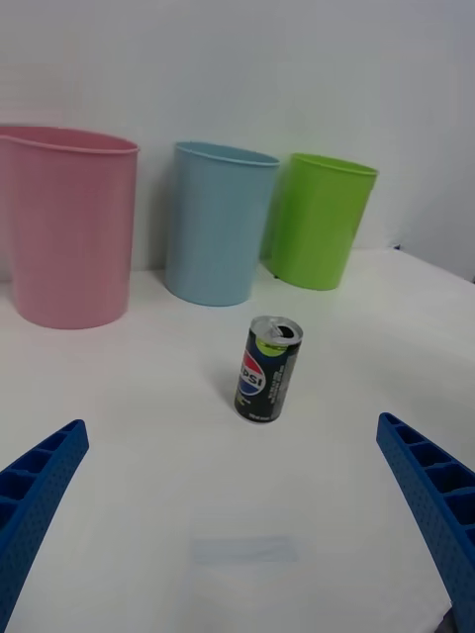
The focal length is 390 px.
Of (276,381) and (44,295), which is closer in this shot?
(276,381)

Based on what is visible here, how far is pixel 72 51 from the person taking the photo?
1.609 feet

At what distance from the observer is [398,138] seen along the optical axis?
2.894 ft

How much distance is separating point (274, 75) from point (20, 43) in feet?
1.251

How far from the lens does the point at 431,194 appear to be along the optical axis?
1062 mm

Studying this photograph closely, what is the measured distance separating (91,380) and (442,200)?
1090 mm

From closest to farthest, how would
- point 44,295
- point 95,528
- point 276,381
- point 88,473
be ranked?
point 95,528, point 88,473, point 276,381, point 44,295

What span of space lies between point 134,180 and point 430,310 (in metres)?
0.594

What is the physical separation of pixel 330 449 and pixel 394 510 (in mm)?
78

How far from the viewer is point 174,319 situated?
57.0cm

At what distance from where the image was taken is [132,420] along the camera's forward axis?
386 millimetres

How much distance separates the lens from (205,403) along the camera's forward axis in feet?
1.395

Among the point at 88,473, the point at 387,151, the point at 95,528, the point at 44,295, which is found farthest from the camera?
the point at 387,151

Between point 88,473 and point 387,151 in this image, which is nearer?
point 88,473

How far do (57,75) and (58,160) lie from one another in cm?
18.4

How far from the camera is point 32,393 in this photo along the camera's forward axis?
1.306 feet

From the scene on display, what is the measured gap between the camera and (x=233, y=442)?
14.96 inches

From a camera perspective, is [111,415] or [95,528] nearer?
[95,528]

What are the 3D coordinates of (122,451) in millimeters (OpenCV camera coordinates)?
(-103, 120, 350)

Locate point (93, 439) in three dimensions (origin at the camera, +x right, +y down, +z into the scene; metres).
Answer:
(-0.132, 0.112, 0.358)

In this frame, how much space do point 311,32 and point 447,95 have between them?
0.444 m

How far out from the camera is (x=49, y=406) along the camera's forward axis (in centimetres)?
38.5

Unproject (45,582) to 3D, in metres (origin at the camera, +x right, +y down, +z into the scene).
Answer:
(-0.124, 0.171, 0.250)
